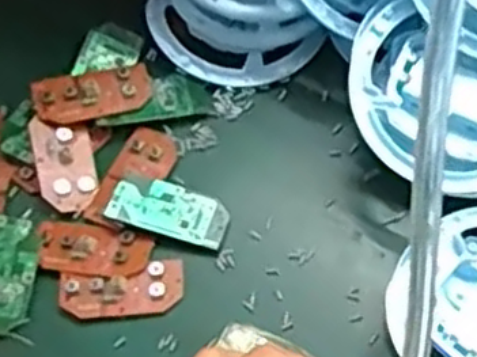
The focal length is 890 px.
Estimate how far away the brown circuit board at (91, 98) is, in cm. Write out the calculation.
Edge pixels: (32, 106), (151, 88)
Real span ≈ 6.6 cm
Span in the image = sqrt((151 - 32)^2 + (106 - 88)^2) = 120 px
Depth = focal length * real span / span in the image = 890 * 6.6 / 120 = 49.0 cm
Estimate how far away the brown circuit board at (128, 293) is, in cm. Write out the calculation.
Edge pixels: (57, 298), (184, 285)
Real span ≈ 6.5 cm
Span in the image = sqrt((184 - 57)^2 + (298 - 285)^2) = 128 px
Depth = focal length * real span / span in the image = 890 * 6.5 / 128 = 45.2 cm
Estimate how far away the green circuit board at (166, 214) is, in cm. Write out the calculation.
Edge pixels: (112, 193), (227, 228)
Real span ≈ 6.4 cm
Span in the image = sqrt((227 - 112)^2 + (228 - 193)^2) = 120 px
Depth = focal length * real span / span in the image = 890 * 6.4 / 120 = 47.5 cm
